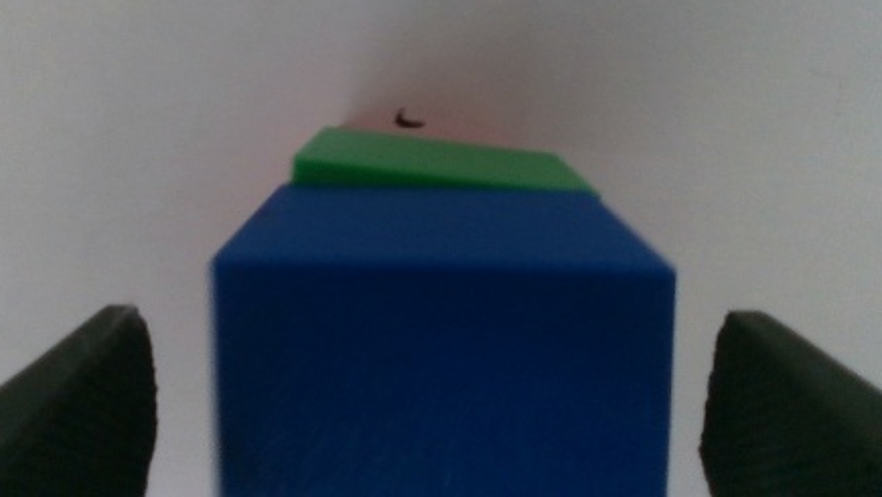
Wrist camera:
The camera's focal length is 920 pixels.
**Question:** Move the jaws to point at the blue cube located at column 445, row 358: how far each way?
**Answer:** right 0.2 centimeters, up 0.0 centimeters

